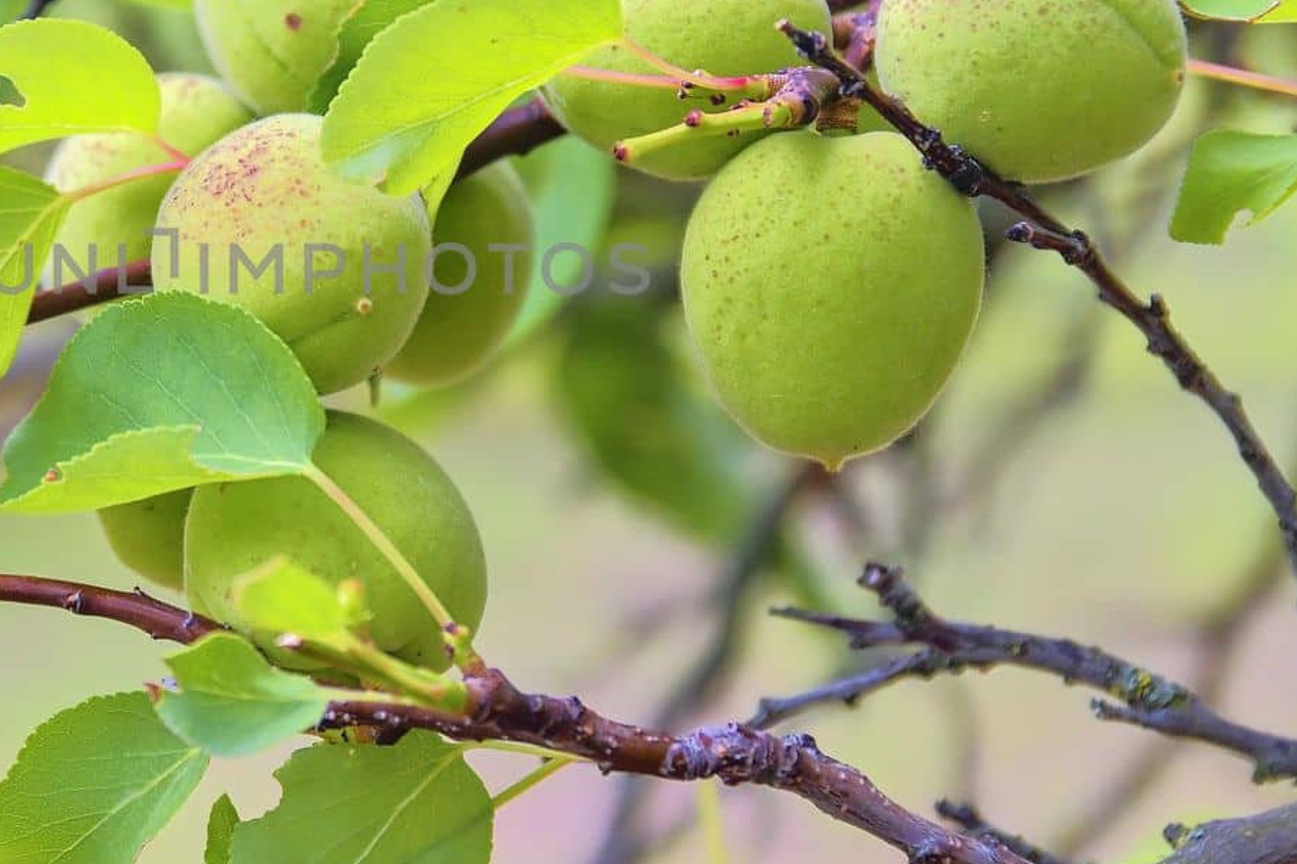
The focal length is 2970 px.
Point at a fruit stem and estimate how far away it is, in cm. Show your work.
Pixel: (710, 127)
Opposite edges: (613, 149), (796, 109)
Size in the image = sqrt((796 - 613)^2 + (149 - 109)^2) = 187 px
True size: about 2.3 cm
Distance = focal length * true size / size in the image = 2970 * 2.3 / 187 = 36.5 cm
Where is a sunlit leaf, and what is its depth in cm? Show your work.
Pixel: (161, 408)
Opposite edges: (5, 454), (303, 369)
Size in the image = sqrt((303 - 5)^2 + (454 - 369)^2) = 310 px
True size: about 3.8 cm
Distance = focal length * true size / size in the image = 2970 * 3.8 / 310 = 36.4 cm
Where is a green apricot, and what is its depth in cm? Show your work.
Pixel: (829, 292)
Opposite edges: (815, 459), (845, 135)
Size in the image = sqrt((845 - 815)^2 + (459 - 135)^2) = 325 px
True size: about 3.9 cm
Distance = focal length * true size / size in the image = 2970 * 3.9 / 325 = 35.6 cm
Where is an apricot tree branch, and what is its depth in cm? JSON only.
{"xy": [1182, 369], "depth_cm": 38.6}
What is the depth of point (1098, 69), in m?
0.356
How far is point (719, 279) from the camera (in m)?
0.366
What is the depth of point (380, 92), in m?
0.346
